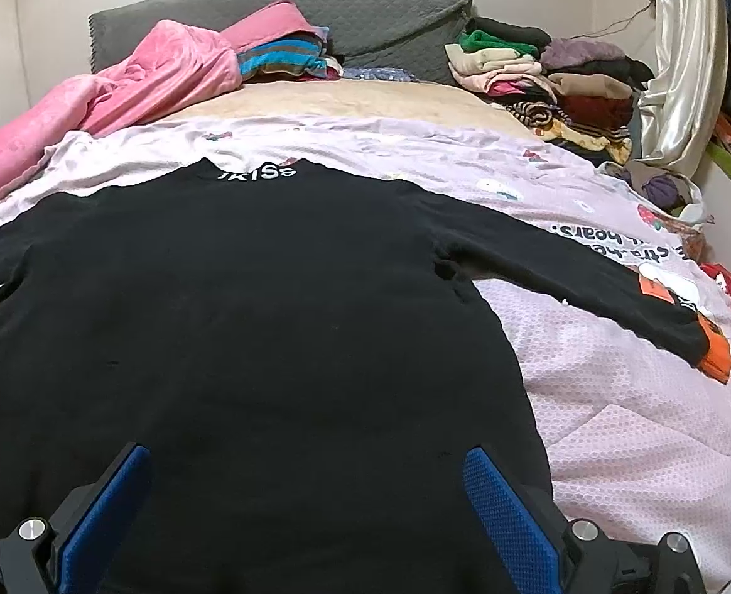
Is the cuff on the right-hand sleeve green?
No, the cuff on that sleeve is orange.
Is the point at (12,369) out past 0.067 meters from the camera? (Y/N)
Y
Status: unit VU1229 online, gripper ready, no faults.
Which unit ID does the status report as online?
The unit reported online is VU1229.
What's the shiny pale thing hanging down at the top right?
It looks like a curtain.
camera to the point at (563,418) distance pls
0.199 meters
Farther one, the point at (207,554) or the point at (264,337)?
The point at (264,337)
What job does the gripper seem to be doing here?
Folding or laying out a shirt
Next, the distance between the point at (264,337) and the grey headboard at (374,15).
2.124 meters
